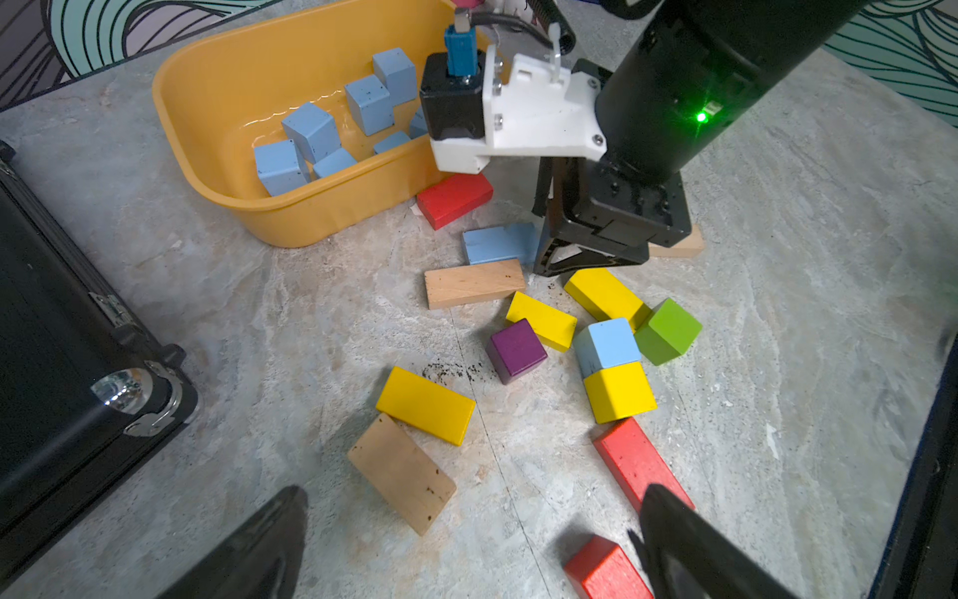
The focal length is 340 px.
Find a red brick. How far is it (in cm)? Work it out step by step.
Pixel: (633, 460)
Opposite edges: (622, 488), (664, 460)
Size in pixels = sqrt((664 - 622)^2 + (488 - 460)^2) = 50 px
Physical size: about 3.2 cm
Depth = focal length * physical size / size in pixels = 340 * 3.2 / 50 = 21.8 cm
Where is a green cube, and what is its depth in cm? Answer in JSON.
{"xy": [666, 335], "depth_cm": 23.4}
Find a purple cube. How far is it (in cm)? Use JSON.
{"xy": [517, 352], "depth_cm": 22.1}
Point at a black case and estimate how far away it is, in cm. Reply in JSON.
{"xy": [95, 383], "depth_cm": 16.1}
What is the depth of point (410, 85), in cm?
32.6
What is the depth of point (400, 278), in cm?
26.9
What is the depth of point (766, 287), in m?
0.293
